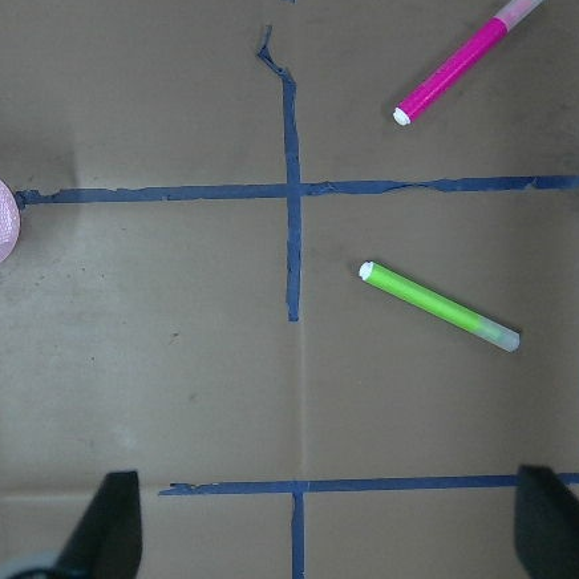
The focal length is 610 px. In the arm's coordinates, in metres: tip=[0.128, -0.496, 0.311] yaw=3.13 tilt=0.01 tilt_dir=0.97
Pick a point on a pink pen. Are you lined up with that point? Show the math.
Pink pen: pixel (525, 1)
Going straight down, the gripper lands at: (298, 295)
Offset right in the picture: about 0.163 m
Offset up in the picture: about 0.209 m
Picture right, in the arm's axes = (cos(yaw), sin(yaw)) = (cos(3.13), sin(3.13)) = (-1.000, 0.012)
Picture up, in the arm's axes = (-sin(yaw), cos(yaw)) = (-0.012, -1.000)
Move = offset right * picture right + offset up * picture up = 0.163 * (-1.000, 0.012) + 0.209 * (-0.012, -1.000) = (-0.166, -0.207) m
Target = tip + move = (0.128, -0.496) + (-0.166, -0.207) = (-0.038, -0.703) m
Length of the move = sqrt((-0.166)^2 + (-0.207)^2) = 0.265 m
Lined up (within 0.02 m)? 0.265 >= 0.02, so no
